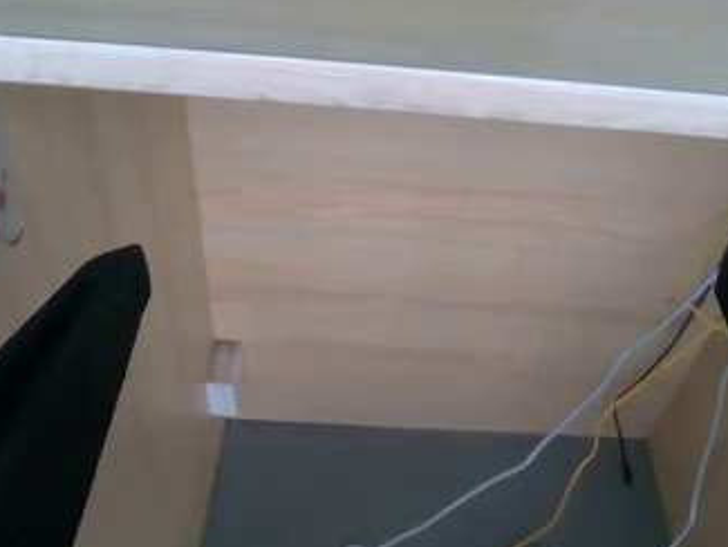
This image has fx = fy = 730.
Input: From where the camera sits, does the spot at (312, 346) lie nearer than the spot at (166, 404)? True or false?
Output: False
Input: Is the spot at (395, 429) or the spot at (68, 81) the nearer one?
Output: Between the spot at (395, 429) and the spot at (68, 81), the lens is nearest to the spot at (68, 81).
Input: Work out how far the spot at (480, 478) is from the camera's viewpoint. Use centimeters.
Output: The image puts the spot at (480, 478) at a depth of 116.8cm.
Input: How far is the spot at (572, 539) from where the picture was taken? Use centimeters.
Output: The depth of the spot at (572, 539) is 111.4cm.
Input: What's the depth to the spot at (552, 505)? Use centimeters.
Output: The spot at (552, 505) lies at roughly 114.7cm from the camera.
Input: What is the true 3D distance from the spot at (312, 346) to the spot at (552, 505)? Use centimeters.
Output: The direct distance between the spot at (312, 346) and the spot at (552, 505) works out to 45.7cm.
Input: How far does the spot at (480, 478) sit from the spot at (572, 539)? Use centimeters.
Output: In the real scene, the spot at (572, 539) and the spot at (480, 478) are separated by 16.5cm, point to point.
